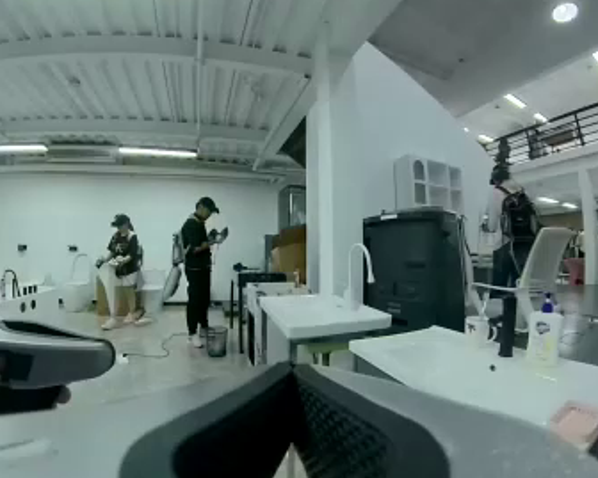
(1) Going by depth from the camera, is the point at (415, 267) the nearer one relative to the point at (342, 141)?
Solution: yes
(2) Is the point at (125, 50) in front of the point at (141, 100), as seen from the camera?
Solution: yes
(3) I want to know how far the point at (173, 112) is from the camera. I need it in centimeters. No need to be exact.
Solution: 305 centimetres
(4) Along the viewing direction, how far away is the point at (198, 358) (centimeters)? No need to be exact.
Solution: 249 centimetres
